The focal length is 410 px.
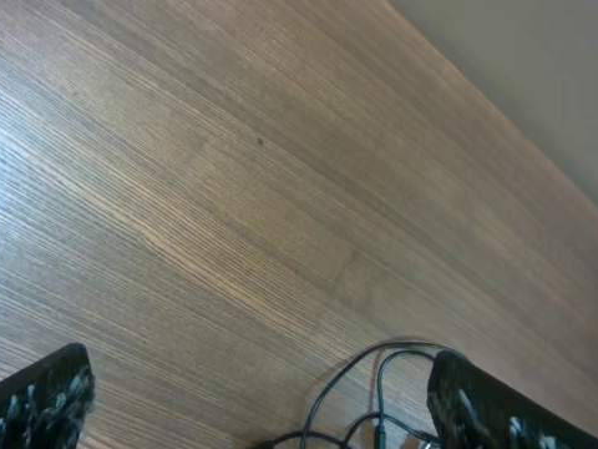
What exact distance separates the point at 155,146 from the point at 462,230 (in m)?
0.33

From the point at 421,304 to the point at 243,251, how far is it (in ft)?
0.63

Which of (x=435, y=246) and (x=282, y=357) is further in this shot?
(x=435, y=246)

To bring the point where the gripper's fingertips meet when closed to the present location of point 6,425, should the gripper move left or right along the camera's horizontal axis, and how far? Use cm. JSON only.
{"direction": "left", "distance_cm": 3.9}

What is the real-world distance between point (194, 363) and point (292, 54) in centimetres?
29.0

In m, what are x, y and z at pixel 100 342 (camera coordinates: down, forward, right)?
(0.079, 0.261, -0.134)

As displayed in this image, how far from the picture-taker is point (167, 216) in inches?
11.78

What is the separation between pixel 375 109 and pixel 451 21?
149 millimetres

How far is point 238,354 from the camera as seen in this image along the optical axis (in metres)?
0.31

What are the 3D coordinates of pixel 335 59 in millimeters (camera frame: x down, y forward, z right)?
(-166, 412, 36)

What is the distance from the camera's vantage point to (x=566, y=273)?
528mm

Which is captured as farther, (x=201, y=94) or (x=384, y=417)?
(x=384, y=417)

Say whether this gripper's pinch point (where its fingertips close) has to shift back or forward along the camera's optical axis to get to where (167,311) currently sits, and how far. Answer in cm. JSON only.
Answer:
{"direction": "forward", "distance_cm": 19.1}

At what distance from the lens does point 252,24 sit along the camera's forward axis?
371mm

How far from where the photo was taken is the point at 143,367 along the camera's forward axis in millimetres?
271

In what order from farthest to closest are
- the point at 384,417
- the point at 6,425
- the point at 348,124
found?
1. the point at 348,124
2. the point at 384,417
3. the point at 6,425

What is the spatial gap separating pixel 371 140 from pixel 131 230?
250mm

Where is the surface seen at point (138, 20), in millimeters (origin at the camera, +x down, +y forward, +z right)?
(-166, 318, -130)

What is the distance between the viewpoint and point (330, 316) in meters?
0.35

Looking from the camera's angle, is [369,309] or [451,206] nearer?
[369,309]

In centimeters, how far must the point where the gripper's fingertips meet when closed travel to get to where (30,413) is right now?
4.7

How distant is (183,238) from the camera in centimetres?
30.2

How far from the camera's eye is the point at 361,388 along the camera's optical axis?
0.35m

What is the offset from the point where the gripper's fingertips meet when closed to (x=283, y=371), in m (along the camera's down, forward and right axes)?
(0.082, 0.226, -0.004)

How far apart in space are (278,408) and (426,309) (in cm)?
17.8

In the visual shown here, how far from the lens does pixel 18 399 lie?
0.06 metres

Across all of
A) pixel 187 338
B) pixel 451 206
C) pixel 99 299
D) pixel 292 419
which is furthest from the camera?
pixel 451 206
